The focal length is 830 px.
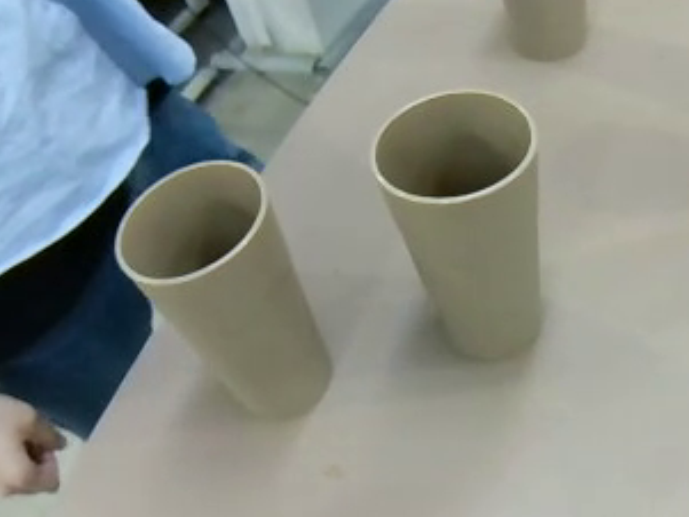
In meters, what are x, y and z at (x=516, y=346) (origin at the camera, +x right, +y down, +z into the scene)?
(0.109, 0.055, 0.518)

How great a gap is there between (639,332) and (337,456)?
21.1 centimetres

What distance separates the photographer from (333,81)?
0.776 m

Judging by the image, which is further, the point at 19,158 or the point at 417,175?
the point at 19,158

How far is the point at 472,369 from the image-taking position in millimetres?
530

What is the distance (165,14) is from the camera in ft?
9.241

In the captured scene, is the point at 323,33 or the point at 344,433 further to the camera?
the point at 323,33

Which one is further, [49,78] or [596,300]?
[49,78]

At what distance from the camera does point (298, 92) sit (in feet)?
7.575

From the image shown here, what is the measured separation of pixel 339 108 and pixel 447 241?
0.345m

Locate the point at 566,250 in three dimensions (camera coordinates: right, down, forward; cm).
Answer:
(15.6, -0.8, 57.3)

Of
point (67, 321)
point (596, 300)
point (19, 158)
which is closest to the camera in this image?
point (596, 300)

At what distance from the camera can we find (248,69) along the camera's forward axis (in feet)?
8.052

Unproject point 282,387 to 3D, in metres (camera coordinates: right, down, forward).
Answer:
(-0.040, 0.080, 0.518)

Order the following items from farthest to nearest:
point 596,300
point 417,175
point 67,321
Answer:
point 67,321, point 596,300, point 417,175

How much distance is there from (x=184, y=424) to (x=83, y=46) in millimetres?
315

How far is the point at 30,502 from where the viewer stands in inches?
67.18

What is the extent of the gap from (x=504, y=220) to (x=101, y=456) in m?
0.335

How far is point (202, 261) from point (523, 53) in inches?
14.97

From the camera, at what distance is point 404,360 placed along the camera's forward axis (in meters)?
0.548

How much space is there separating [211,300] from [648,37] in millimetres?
491

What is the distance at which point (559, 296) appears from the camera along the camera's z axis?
547 mm

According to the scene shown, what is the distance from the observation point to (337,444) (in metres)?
0.520
